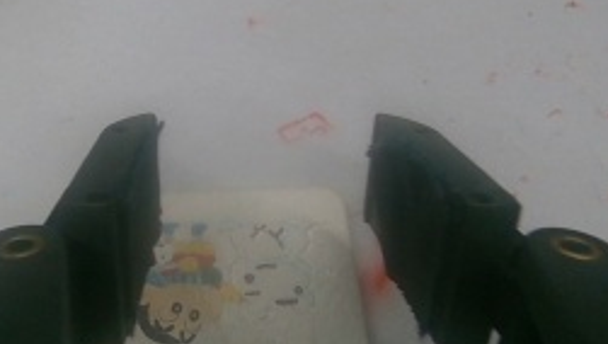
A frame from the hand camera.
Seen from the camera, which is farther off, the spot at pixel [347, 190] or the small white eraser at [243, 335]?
My answer is the spot at pixel [347, 190].
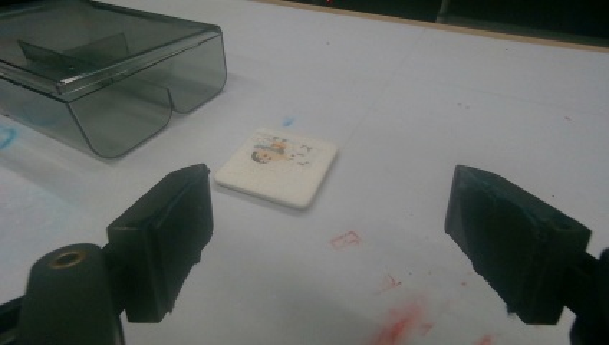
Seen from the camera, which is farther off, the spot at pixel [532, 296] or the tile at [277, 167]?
My answer is the tile at [277, 167].
